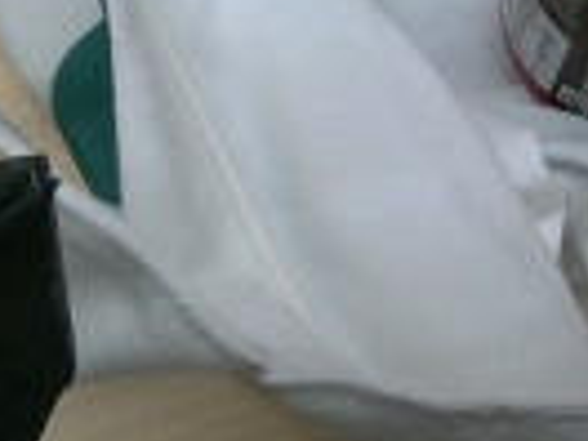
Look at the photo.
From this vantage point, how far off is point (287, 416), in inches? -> The depth is 9 inches.
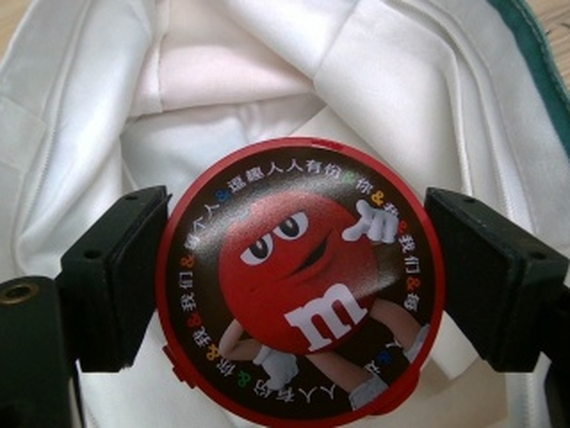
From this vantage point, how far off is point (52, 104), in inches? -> The depth is 7 inches.
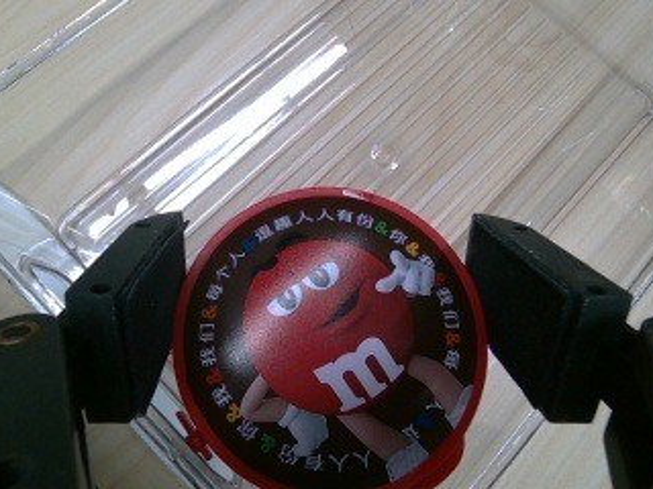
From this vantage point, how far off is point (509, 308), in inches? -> The depth is 3 inches.
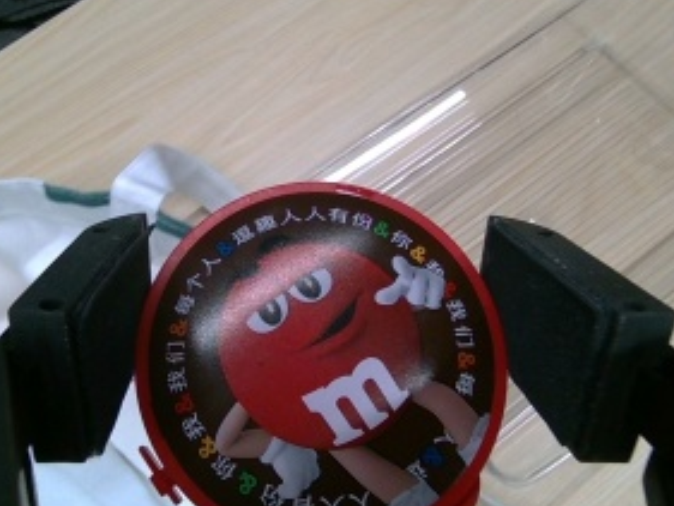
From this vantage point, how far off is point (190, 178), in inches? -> The depth is 12 inches.
